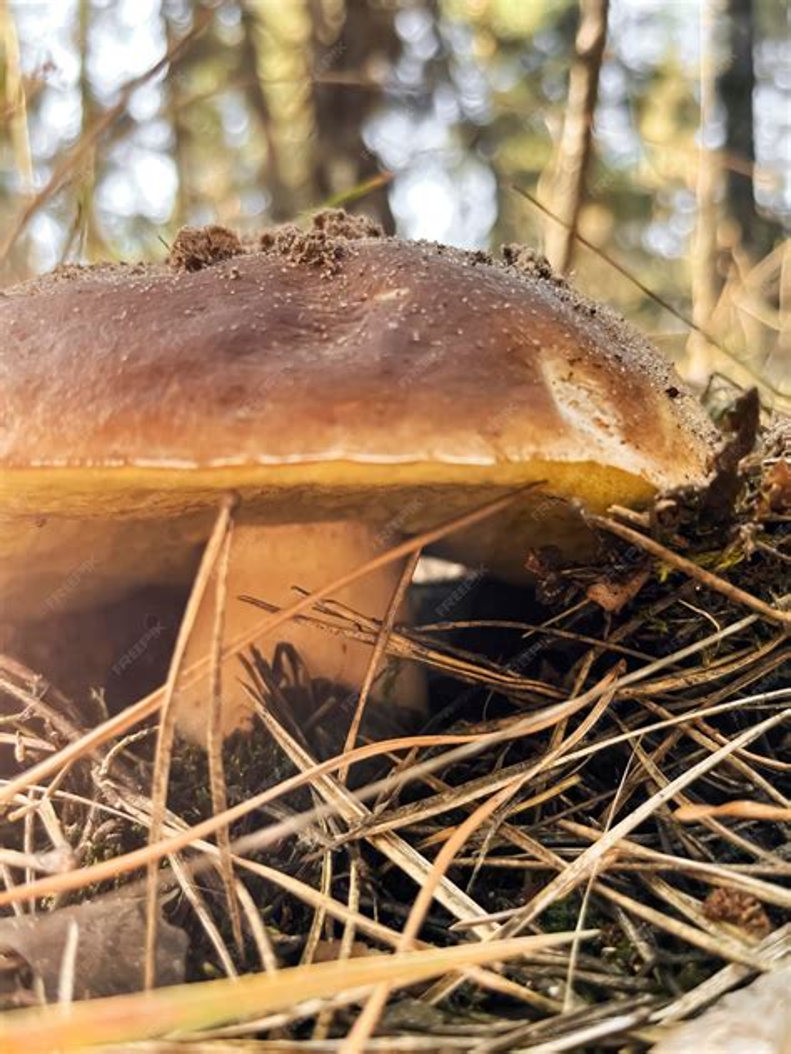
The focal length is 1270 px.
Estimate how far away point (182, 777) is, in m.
0.187
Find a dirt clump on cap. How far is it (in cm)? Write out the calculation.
Position in the image: (319, 239)
Edges: (262, 249), (381, 229)
Apparent size = √((381 - 262)² + (249 - 229)²) = 121 px
Actual size ≈ 1.7 cm
Distance = focal length · actual size / apparent size = 1270 · 1.7 / 121 = 17.8 cm
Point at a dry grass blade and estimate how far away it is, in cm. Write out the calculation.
Position in the image: (171, 724)
Edges: (144, 984), (227, 497)
Apparent size = √((227 - 144)² + (984 - 497)²) = 494 px
Actual size ≈ 6.1 cm
Distance = focal length · actual size / apparent size = 1270 · 6.1 / 494 = 15.7 cm
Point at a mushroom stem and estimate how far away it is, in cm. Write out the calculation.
Position in the image: (316, 646)
Edges: (177, 699), (401, 562)
Apparent size = √((401 - 177)² + (699 - 562)²) = 263 px
Actual size ≈ 4.1 cm
Distance = focal length · actual size / apparent size = 1270 · 4.1 / 263 = 19.8 cm
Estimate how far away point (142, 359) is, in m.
0.157
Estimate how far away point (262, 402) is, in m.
0.151
